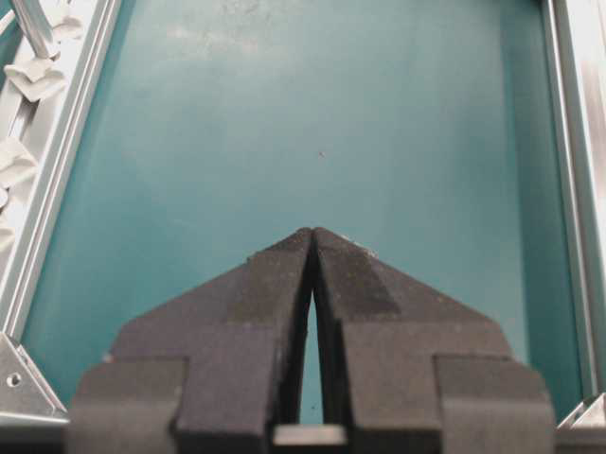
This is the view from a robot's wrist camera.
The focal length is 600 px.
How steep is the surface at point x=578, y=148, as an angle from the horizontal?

85 deg

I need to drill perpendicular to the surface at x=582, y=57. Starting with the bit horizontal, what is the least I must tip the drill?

85 deg

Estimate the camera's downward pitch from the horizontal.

64 deg

